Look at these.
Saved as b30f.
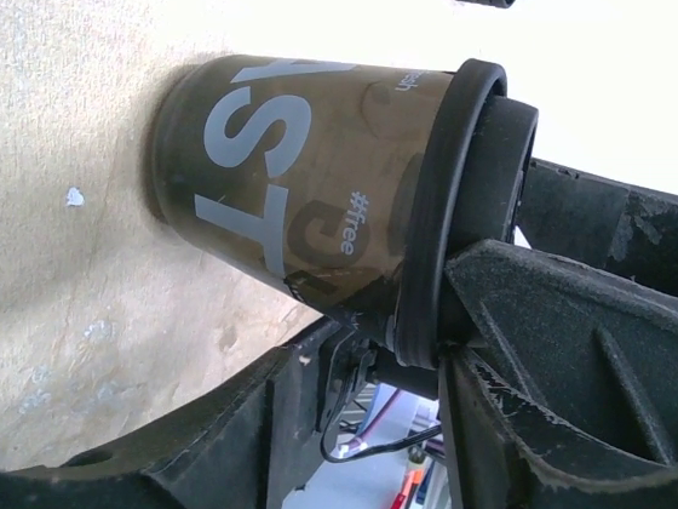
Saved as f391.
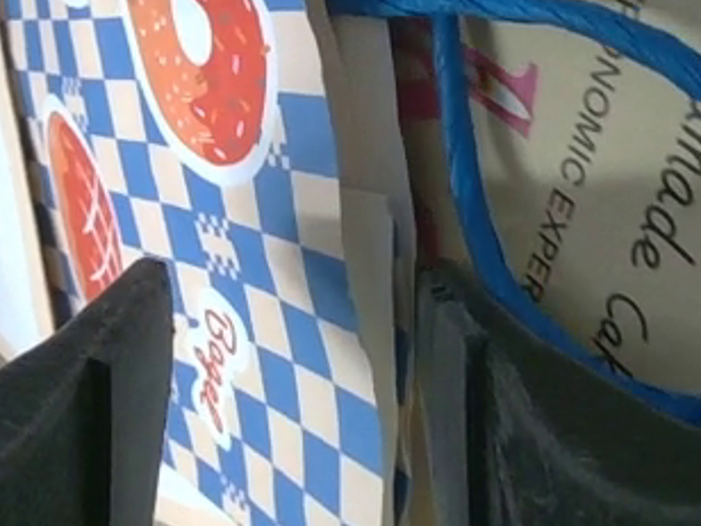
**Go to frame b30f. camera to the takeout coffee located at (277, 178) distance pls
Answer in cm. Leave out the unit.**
13.9

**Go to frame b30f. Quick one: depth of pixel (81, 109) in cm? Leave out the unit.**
14.5

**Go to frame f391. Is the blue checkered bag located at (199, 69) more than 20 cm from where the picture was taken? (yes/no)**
No.

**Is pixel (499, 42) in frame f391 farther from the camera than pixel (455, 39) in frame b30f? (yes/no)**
No.

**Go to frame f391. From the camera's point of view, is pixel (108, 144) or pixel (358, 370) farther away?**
pixel (108, 144)

